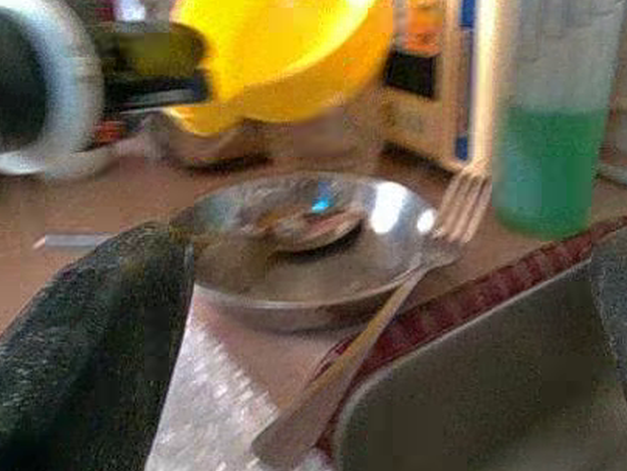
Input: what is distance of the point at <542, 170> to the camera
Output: around 0.370m
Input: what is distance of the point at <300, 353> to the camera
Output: around 0.298m
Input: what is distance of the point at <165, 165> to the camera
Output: around 0.539m
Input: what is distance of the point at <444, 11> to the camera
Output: around 0.403m
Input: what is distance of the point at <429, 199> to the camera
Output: around 0.431m
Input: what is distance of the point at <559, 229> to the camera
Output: around 0.385m
